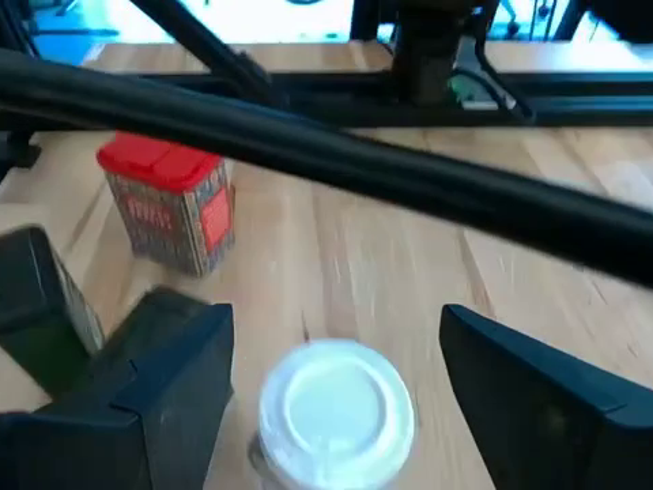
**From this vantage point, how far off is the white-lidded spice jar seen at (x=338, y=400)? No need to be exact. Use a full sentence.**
The white-lidded spice jar seen at (x=338, y=400) lies at roughly 12 centimeters from the camera.

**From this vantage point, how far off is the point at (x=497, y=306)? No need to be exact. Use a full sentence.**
The point at (x=497, y=306) lies at roughly 29 centimeters from the camera.

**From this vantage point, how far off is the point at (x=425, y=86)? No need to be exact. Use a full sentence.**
The point at (x=425, y=86) lies at roughly 40 centimeters from the camera.

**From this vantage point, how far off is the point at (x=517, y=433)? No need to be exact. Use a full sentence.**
The point at (x=517, y=433) lies at roughly 8 centimeters from the camera.

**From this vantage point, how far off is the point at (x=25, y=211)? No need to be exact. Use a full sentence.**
The point at (x=25, y=211) lies at roughly 32 centimeters from the camera.

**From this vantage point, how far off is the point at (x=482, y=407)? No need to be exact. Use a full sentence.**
The point at (x=482, y=407) lies at roughly 9 centimeters from the camera.

